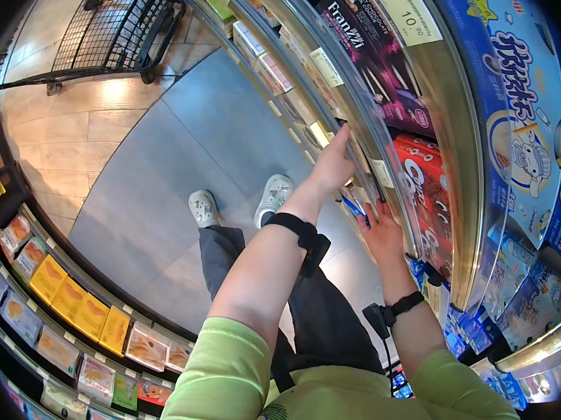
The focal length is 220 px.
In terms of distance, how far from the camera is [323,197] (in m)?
0.31

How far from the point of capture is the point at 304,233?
0.27m

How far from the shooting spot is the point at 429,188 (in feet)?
0.83

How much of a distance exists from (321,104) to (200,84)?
58.3 cm

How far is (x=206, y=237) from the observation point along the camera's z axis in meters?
0.80

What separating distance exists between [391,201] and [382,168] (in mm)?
100

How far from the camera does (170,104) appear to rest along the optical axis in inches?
29.32

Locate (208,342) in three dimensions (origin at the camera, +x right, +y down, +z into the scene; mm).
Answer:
(-70, 127, 171)

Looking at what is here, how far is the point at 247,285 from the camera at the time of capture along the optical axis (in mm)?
216

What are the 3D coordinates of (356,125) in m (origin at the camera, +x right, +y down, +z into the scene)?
(0.128, -0.145, 0.333)

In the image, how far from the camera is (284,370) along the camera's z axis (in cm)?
33.2

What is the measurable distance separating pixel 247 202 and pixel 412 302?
0.82 meters

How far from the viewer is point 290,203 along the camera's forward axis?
0.963ft

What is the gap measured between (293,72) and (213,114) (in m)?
0.49

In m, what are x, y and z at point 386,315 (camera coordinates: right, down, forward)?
(0.182, 0.181, 0.307)

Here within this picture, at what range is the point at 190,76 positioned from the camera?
70.7cm
